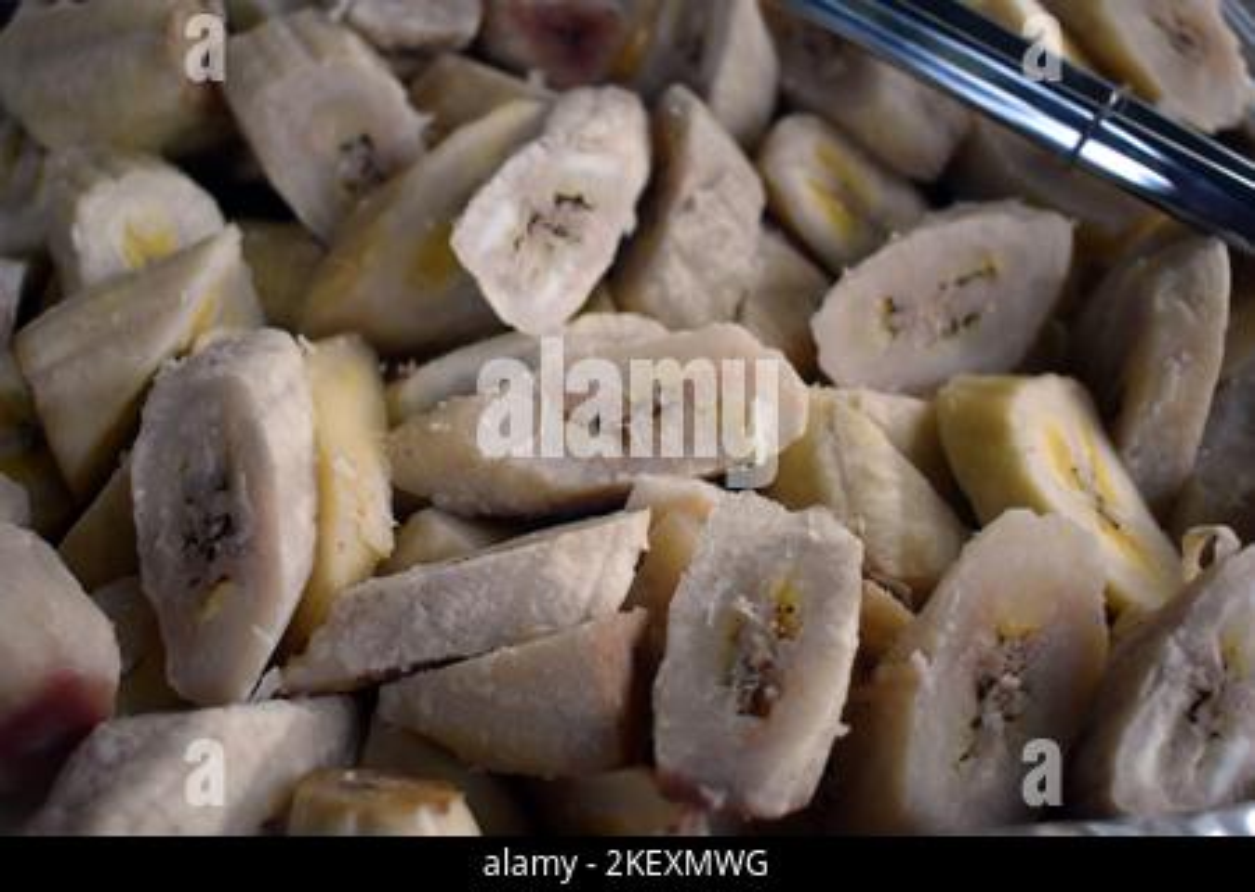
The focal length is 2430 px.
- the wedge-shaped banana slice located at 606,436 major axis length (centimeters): 6.3
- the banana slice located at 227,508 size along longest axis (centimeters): 5.2
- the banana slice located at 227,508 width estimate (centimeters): 2.5
